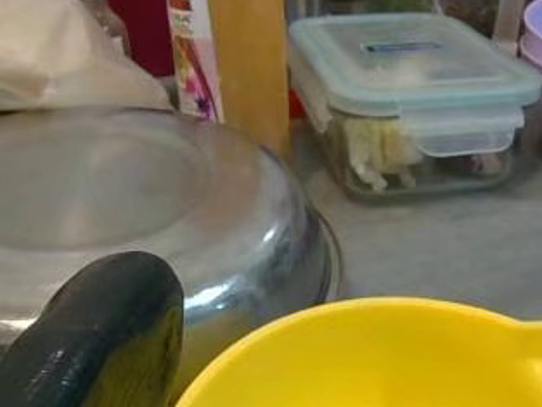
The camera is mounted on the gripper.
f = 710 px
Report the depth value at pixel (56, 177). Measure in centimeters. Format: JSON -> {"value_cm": 24.8}
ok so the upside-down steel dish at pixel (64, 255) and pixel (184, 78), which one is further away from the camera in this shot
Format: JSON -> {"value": "pixel (184, 78)"}
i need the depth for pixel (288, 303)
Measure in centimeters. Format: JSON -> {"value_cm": 21.9}
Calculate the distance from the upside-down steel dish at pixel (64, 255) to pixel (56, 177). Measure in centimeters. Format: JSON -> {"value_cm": 4.4}
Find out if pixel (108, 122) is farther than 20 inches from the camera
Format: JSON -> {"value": false}
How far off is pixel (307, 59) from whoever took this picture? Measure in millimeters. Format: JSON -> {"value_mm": 365}
